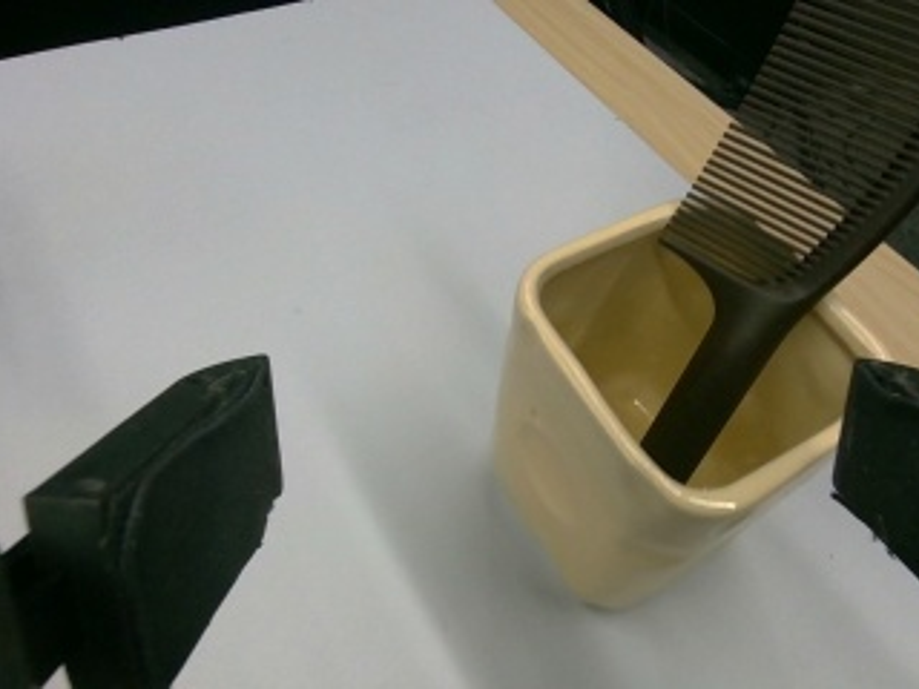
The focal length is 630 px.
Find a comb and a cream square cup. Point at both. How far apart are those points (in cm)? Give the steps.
Comb: pixel (883, 73), depth ≈ 14.0 cm
Cream square cup: pixel (613, 305), depth ≈ 20.9 cm
Difference across the image ≈ 6.9 cm
Depth difference = 20.9 - 14.0 = 6.9 cm
Total distance = √(difference across the image² + depth difference²) = √(6.9² + 6.9²) = 9.8 cm
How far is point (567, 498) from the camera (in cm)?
17.9
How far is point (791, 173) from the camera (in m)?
0.155
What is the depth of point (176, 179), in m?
0.326
